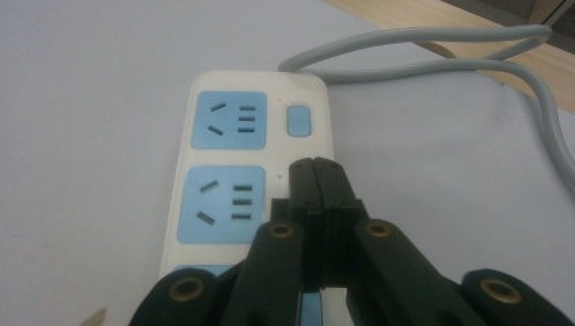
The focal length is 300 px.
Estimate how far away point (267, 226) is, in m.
0.074
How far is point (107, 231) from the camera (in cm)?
14.4
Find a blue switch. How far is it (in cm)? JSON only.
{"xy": [299, 121], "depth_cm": 14.4}
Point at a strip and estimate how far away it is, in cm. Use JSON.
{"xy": [304, 152], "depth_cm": 13.6}
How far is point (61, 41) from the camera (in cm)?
19.8
